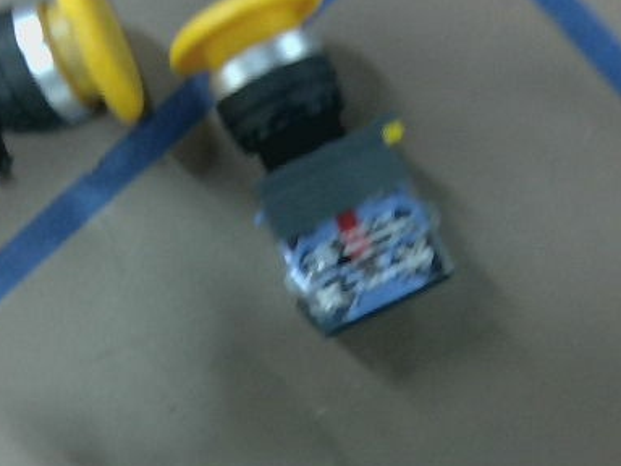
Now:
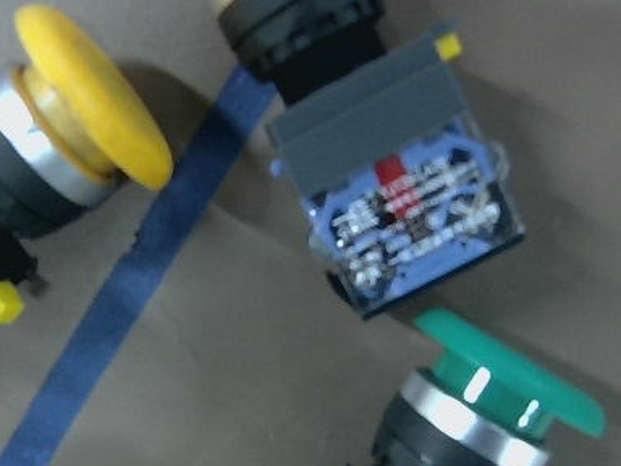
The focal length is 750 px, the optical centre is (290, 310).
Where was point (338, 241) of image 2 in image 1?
moved
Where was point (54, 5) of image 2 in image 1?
out of view
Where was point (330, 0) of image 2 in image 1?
moved
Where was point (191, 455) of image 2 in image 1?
[93, 351]
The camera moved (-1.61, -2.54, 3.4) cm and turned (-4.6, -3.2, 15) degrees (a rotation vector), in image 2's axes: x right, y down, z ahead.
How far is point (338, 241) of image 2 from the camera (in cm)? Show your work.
In image 1: it moved, so can't triangulate
Depth by eye ≈ 13.4 cm
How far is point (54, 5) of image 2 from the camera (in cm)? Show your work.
In image 1: out of view, so can't triangulate
Depth by eye ≈ 15.7 cm
